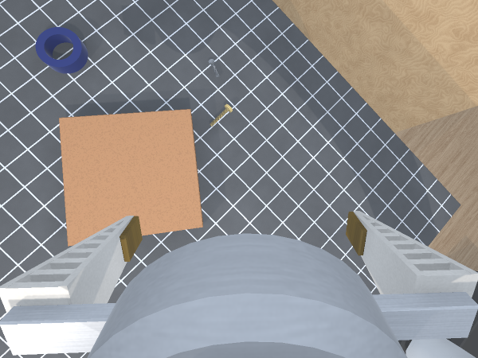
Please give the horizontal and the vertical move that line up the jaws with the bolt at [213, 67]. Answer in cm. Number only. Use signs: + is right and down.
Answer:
-3.9, -6.3
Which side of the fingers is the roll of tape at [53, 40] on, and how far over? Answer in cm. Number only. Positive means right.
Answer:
-23.2
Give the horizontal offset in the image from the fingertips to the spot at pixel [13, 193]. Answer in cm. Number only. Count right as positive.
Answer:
-27.2
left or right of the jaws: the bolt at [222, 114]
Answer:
left
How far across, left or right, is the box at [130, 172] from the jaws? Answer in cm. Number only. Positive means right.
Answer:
-13.3
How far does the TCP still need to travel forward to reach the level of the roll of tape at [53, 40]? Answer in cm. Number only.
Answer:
27.9
